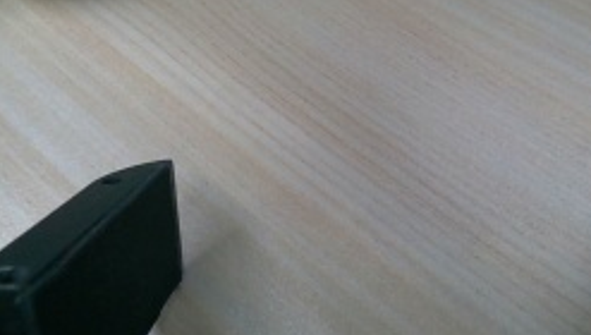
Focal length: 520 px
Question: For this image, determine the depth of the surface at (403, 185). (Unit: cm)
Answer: I'd estimate 10.9 centimetres.

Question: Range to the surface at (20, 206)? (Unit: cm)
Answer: Its depth is about 11.8 centimetres.

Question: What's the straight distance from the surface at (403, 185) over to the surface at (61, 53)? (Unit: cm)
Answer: That's roughly 8.9 centimetres.

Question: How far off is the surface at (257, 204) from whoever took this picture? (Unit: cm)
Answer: 11.2 centimetres from the camera.

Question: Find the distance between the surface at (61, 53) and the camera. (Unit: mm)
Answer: It's about 134 millimetres away.

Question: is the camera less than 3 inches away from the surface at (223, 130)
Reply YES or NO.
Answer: NO

